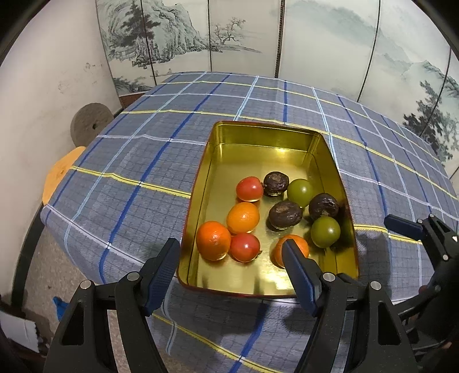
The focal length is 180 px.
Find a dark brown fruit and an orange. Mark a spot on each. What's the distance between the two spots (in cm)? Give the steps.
Dark brown fruit: at (276, 182), depth ≈ 22.2 cm
Orange: at (243, 218), depth ≈ 18.5 cm
Gap across the image ≈ 6.2 cm
Depth gap = 22.2 − 18.5 = 3.7 cm
Distance = √(gap across the image² + depth gap²) = √(6.2² + 3.7²) = 7.2 cm
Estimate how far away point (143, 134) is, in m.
0.328
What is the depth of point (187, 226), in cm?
16.3
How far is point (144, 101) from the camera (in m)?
0.437
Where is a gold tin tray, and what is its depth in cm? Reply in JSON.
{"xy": [239, 150], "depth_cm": 28.6}
